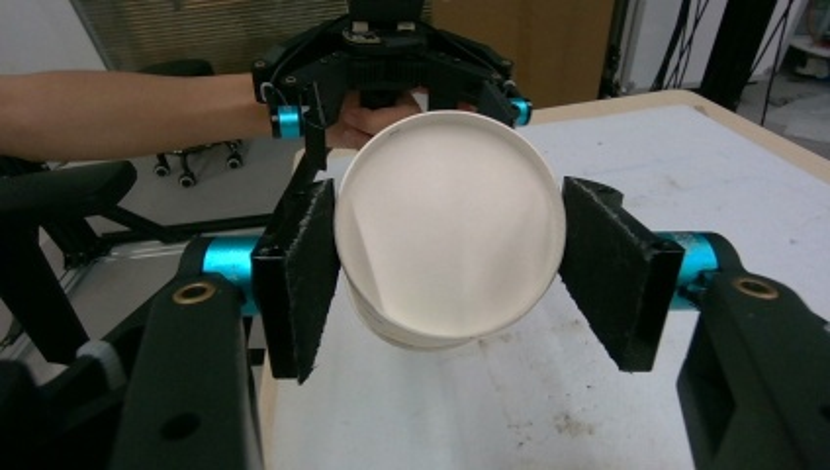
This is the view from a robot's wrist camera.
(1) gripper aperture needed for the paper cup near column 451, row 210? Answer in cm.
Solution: 5.2
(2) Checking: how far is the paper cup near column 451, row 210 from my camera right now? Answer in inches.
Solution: 3.9
